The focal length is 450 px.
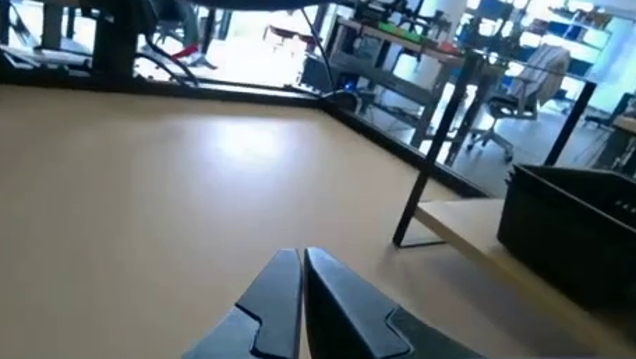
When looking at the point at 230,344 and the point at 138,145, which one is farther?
the point at 138,145

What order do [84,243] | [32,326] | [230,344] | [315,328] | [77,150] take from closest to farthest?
[230,344], [315,328], [32,326], [84,243], [77,150]

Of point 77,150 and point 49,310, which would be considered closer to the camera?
point 49,310

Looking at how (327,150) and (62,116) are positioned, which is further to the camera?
(327,150)

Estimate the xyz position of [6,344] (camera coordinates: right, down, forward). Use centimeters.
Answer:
(-15.4, 8.1, 20.6)

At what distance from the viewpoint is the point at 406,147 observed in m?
0.686

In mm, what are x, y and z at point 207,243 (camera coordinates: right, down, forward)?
(-85, 49, 339)

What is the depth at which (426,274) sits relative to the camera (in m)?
0.402

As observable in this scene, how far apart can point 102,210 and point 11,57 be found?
0.986 ft

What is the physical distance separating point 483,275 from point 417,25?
3.951 metres

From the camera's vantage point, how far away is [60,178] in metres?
0.352

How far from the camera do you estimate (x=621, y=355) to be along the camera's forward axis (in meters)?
0.300

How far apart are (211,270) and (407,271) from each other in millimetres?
174

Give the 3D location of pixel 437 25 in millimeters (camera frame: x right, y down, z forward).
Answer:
(986, -1283, 3999)

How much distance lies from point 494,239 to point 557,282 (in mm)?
61

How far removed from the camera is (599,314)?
327mm

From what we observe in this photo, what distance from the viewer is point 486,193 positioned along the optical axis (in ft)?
2.041

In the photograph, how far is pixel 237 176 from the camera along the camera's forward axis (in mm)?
458

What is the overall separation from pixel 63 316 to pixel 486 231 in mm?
333

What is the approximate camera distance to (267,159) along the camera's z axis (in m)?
0.524

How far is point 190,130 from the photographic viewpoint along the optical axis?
532 mm

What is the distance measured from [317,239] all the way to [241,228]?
68mm

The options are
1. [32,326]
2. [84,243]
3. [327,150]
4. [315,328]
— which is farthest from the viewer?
[327,150]
